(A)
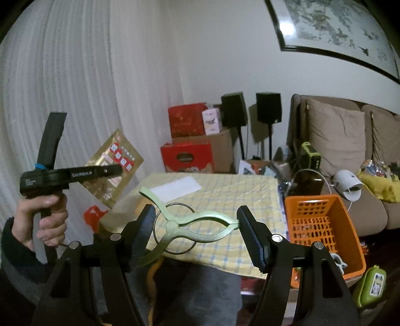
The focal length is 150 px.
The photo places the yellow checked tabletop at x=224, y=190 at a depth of 0.540 meters.
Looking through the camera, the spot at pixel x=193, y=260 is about 0.296 meters away.
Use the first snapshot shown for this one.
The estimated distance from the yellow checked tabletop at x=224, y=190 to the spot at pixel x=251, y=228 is 0.463 meters.
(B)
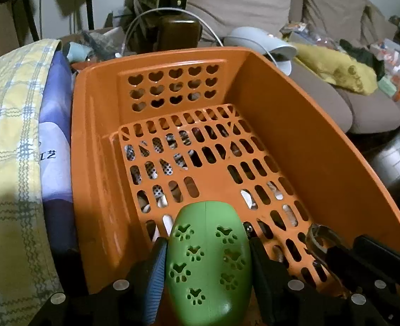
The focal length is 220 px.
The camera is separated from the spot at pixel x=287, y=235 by 0.194 meters.
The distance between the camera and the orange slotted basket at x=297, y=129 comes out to 0.226 meters.
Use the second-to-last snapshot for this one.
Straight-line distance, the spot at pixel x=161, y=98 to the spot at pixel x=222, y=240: 0.896 meters.
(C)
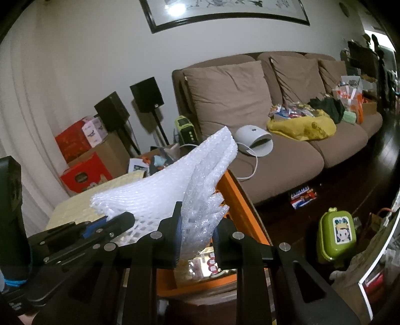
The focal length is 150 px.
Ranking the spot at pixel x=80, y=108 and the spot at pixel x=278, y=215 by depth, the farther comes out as the spot at pixel x=80, y=108.
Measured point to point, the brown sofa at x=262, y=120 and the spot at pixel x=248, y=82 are 0.268 meters apart.
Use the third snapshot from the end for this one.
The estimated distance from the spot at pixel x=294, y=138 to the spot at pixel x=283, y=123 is 0.156 meters.
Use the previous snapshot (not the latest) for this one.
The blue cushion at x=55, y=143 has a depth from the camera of 0.127 meters.
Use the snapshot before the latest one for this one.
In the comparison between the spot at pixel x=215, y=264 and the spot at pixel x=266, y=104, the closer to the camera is the spot at pixel x=215, y=264.
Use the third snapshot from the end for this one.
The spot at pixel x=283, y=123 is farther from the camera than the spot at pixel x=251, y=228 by 1.014 meters.
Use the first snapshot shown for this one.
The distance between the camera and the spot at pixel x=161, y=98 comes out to 0.922 meters.
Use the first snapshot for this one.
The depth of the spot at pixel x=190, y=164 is 0.979 meters.
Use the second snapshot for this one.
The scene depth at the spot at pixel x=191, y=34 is 0.319 meters.
